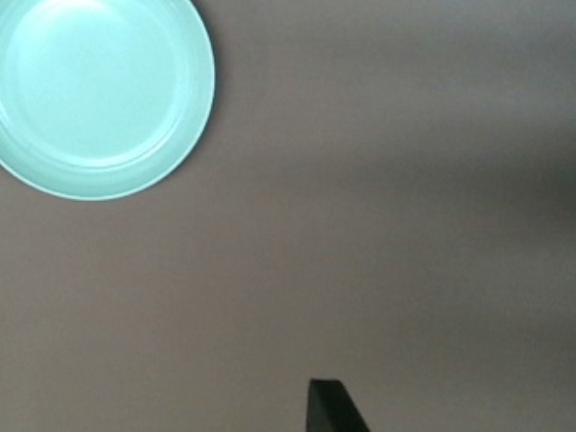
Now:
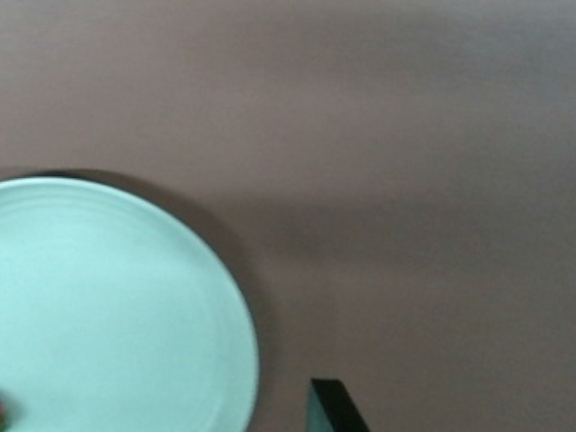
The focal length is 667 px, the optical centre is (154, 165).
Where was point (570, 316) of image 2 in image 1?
[417, 44]
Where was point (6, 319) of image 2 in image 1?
[50, 56]
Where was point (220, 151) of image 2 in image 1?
out of view
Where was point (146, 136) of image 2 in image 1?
out of view
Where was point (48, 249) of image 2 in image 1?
[78, 4]
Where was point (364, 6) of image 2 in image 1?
out of view
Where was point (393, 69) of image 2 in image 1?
out of view
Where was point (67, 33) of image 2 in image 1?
out of view
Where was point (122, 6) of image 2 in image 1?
out of view
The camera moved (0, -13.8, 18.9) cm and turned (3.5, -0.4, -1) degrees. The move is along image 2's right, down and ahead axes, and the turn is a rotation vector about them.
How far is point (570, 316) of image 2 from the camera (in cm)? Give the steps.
Same point in image 1: (417, 44)
Lens distortion: small
Corrected for the turn = (417, 44) rotated by (-3.5, 0.4, 1) degrees = (422, 90)
Shift in y = 90 - 316 = -226 px
Pixels from centre = 90 - 165 = -75 px
Depth = (focal length * move down - pixels from centre * move ahead) / shift = (667 * (-13.8) - (-75) * 18.9) / (-226) = (-9204.6 - (-1417.5)) / (-226) = -7787.1 / (-226) = 34.5 cm
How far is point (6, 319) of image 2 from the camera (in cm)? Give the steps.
Same point in image 1: (50, 56)
Lens distortion: small
Corrected for the turn = (50, 56) rotated by (-3.5, 0.4, 1) degrees = (57, 96)
Shift in y = 96 - 319 = -223 px
Pixels from centre = 96 - 165 = -69 px
Depth = (focal length * move down - pixels from centre * move ahead) / shift = (667 * (-13.8) - (-69) * 18.9) / (-223) = (-9204.6 - (-1304.1)) / (-223) = -7900.5 / (-223) = 35.4 cm
